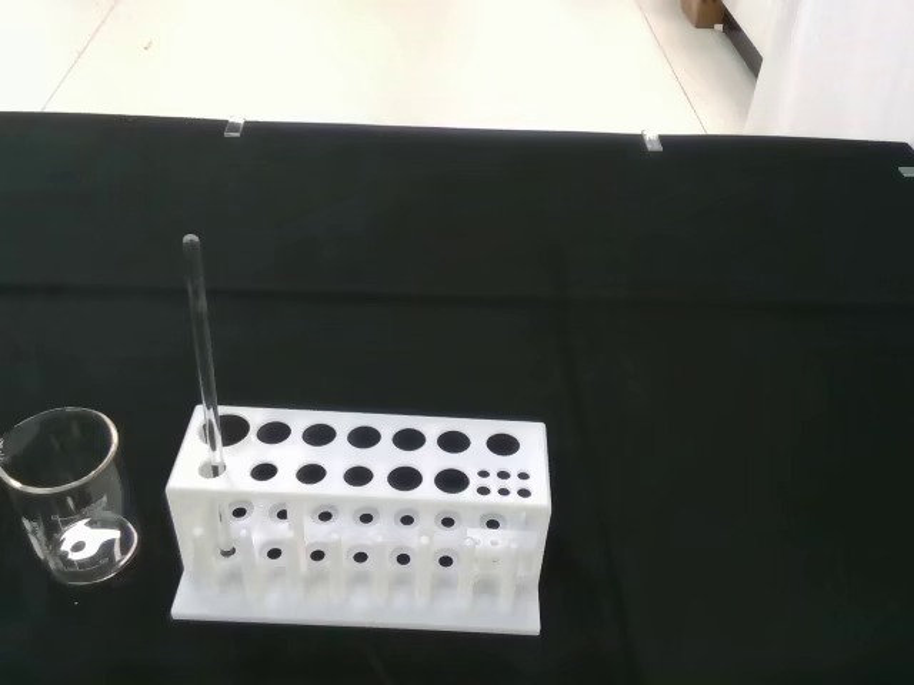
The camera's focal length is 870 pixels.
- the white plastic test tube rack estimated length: 226 mm
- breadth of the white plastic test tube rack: 131 mm
